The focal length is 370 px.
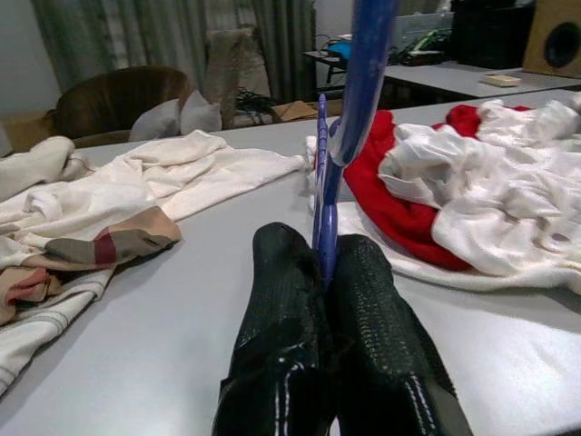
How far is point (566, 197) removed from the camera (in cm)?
32.8

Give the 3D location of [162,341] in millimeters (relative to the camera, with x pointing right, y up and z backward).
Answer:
(-94, -93, -273)

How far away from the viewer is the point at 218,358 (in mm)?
257

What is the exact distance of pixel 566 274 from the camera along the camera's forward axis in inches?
10.80

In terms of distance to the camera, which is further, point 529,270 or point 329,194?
point 529,270

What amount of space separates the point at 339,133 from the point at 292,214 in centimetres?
36.5

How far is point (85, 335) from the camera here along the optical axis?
0.28 m

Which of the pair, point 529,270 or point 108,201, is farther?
point 108,201

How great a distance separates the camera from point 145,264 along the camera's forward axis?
0.36m

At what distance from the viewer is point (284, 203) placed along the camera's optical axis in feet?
1.50

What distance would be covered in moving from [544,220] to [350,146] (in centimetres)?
32.0

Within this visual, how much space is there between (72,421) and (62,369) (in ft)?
0.15

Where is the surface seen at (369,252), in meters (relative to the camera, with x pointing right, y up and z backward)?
(0.017, -0.008, -0.081)

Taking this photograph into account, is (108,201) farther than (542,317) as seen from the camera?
Yes

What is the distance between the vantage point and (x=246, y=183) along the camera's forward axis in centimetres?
51.4

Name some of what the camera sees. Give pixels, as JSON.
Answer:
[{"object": "hanger", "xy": [324, 227]}]

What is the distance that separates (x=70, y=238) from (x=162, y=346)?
143mm

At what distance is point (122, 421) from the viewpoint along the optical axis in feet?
0.73
